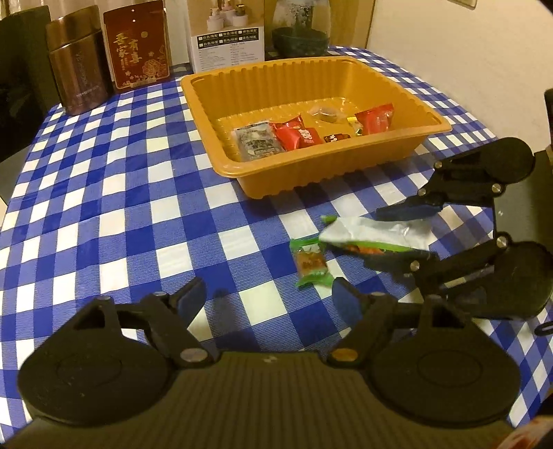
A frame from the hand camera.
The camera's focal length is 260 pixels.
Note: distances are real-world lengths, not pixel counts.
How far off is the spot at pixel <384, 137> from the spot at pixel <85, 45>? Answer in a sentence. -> Between the spot at pixel <85, 45> and the spot at pixel <384, 137>, the distance is 47.1 cm.
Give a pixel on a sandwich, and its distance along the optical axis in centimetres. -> I can't find the sandwich in this picture.
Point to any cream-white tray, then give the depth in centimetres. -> This photo doesn't show any cream-white tray.
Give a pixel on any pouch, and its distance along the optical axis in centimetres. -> <373, 235>, 19.4 cm
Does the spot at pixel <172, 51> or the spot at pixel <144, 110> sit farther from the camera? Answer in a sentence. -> Depth comparison of the spot at pixel <172, 51> and the spot at pixel <144, 110>: the farther is the spot at pixel <172, 51>.
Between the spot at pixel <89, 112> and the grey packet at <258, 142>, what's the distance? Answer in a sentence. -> Taking depth into account, the spot at pixel <89, 112> and the grey packet at <258, 142> are 34.2 cm apart.
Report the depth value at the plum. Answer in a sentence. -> I can't answer that: there isn't a plum in the photo.
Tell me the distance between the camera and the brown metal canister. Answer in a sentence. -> Looking through the camera, the brown metal canister is about 30.2 cm away.
